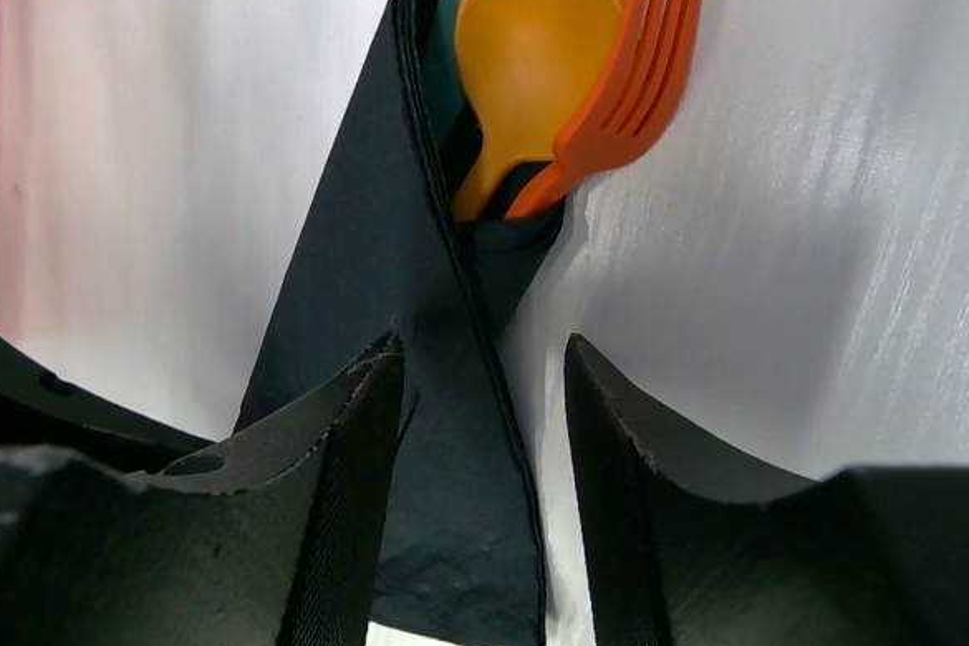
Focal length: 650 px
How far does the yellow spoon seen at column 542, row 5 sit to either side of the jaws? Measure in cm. Right: 1.2 cm.
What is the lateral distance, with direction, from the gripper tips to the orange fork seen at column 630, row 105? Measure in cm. Right: 2.8 cm.
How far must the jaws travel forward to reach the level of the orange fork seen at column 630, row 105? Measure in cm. 1.9 cm.
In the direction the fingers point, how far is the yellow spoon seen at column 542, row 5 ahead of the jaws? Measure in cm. 3.8 cm.
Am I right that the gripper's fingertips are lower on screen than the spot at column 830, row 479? No.
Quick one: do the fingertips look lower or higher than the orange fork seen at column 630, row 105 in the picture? Lower.
